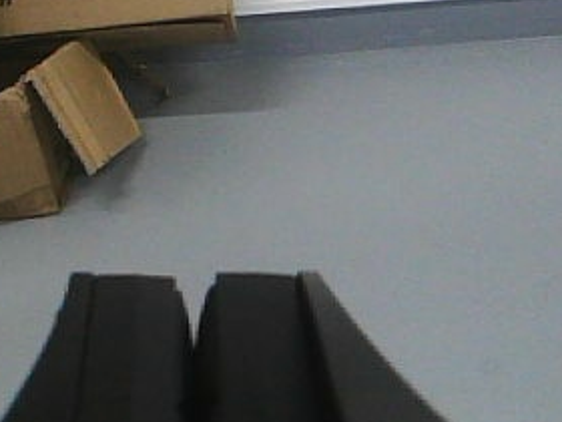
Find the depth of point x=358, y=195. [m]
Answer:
1.73 m.
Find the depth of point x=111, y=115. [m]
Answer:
1.80 m.
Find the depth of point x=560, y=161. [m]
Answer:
1.77 m.
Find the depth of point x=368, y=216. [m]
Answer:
1.68 m.
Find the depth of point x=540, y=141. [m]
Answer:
1.83 m.
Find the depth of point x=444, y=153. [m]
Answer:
1.82 m.
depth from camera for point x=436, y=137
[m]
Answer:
1.87 m.
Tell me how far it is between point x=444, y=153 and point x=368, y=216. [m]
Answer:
0.23 m.
